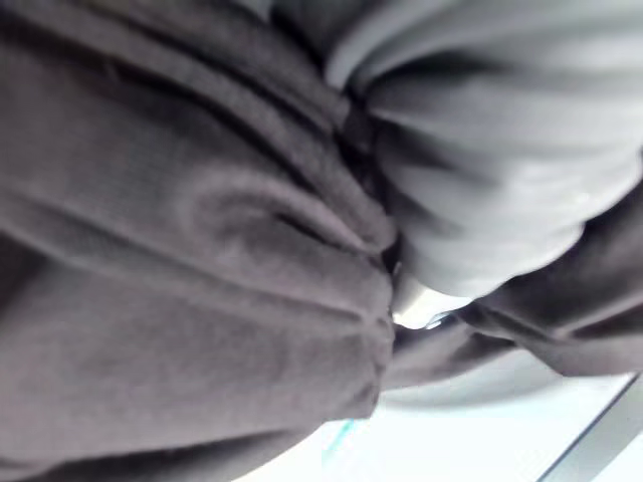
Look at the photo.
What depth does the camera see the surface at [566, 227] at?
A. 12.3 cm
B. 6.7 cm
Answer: B. 6.7 cm
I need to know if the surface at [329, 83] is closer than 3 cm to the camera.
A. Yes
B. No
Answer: B. No
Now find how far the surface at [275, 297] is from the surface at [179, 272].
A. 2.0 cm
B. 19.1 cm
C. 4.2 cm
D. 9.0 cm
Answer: A. 2.0 cm
